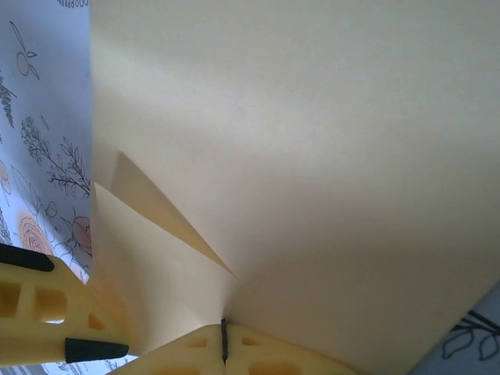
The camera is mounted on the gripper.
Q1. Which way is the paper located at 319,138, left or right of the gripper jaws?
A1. I'd say right.

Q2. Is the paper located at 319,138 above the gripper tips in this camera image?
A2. Yes.

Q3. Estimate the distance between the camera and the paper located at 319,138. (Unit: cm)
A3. The paper located at 319,138 sits about 6.1 cm away.

